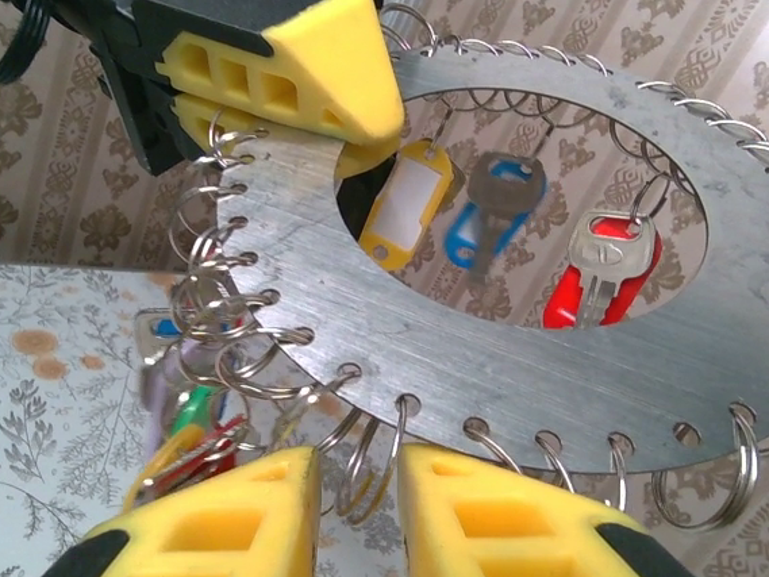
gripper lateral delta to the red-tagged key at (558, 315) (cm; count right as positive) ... 6.3
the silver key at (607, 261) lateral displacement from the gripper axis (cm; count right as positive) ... 7.2
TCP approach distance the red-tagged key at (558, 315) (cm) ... 7.1
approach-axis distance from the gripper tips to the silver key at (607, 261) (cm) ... 6.8
